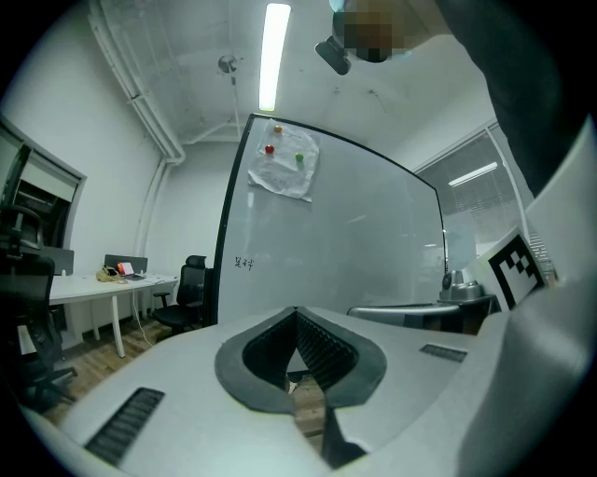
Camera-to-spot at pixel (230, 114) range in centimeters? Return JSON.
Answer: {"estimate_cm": 183.8}
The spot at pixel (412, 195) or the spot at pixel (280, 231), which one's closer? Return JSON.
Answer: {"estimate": "spot at pixel (280, 231)"}
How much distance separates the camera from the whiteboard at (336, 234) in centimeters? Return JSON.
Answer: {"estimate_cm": 43.9}
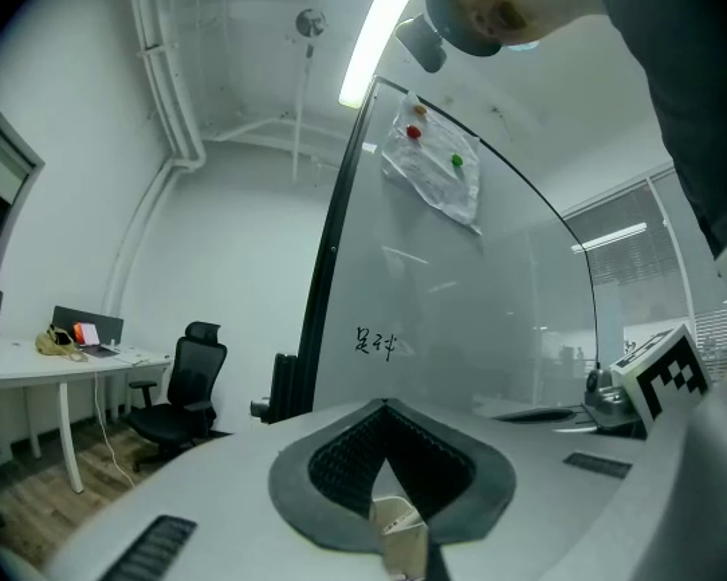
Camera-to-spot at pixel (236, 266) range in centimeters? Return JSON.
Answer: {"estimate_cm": 192.2}
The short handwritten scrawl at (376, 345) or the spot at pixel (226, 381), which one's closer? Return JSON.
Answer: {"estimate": "short handwritten scrawl at (376, 345)"}
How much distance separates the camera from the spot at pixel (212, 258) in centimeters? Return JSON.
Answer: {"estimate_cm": 184.6}
